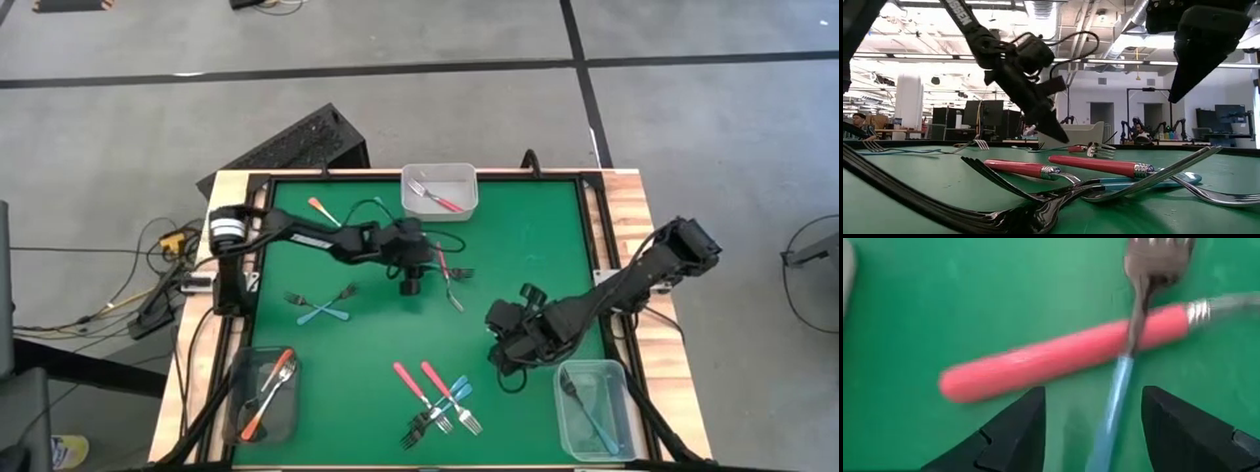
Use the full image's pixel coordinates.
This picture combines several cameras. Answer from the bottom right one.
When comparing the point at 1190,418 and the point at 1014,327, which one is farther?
the point at 1014,327

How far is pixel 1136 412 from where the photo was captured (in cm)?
13.2

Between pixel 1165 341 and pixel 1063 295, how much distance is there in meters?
0.051

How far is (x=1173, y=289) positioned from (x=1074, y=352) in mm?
54

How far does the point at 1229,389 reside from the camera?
128mm

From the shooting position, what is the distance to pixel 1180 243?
0.454 ft

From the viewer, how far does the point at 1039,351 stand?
0.430ft

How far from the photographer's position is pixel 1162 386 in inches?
5.25

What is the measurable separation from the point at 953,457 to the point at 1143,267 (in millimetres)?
105

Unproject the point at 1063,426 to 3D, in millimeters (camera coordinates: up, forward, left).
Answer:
(-27, 136, -5)

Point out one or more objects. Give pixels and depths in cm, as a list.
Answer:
- teal-blue handle (1103, 437): 13.0 cm

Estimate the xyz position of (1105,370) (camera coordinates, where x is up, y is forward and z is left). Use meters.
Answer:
(-0.006, 0.141, -0.022)

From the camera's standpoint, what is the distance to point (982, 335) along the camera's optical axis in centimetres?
15.9

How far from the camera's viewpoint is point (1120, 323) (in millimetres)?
129

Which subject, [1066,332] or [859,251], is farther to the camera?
[859,251]

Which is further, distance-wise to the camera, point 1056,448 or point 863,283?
point 863,283

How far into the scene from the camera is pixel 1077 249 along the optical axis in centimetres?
16.5
